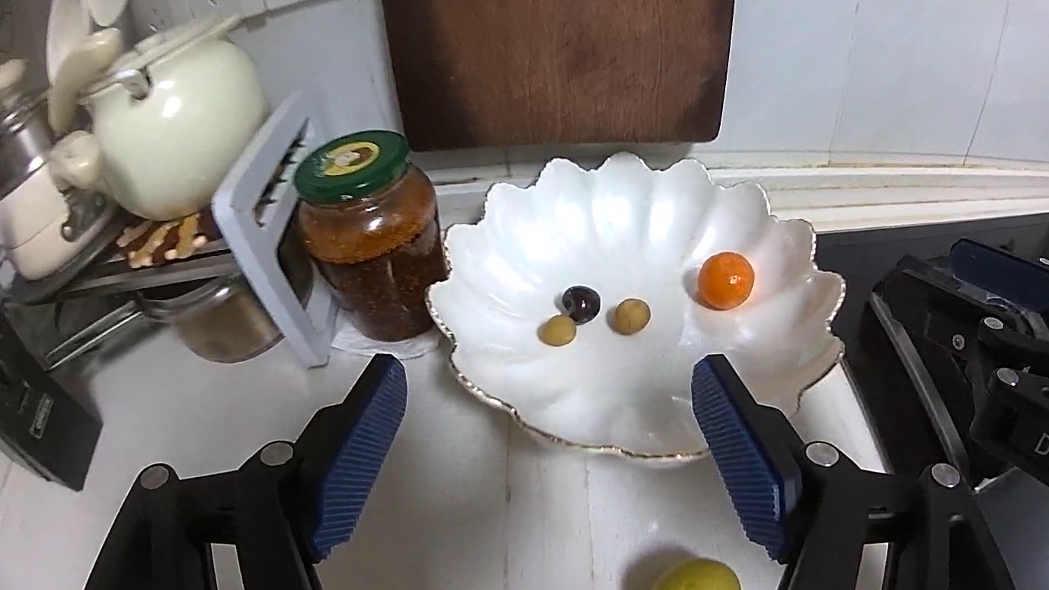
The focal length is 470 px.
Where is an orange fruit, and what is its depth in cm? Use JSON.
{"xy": [724, 280], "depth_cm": 33.4}
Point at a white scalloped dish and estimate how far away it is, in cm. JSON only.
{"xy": [631, 208], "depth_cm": 42.0}
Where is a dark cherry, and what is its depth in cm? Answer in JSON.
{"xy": [581, 305], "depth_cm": 33.8}
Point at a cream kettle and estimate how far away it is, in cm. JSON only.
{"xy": [174, 128], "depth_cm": 23.3}
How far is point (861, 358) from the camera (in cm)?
30.3
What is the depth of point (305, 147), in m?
0.35
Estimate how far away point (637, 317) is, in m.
0.33
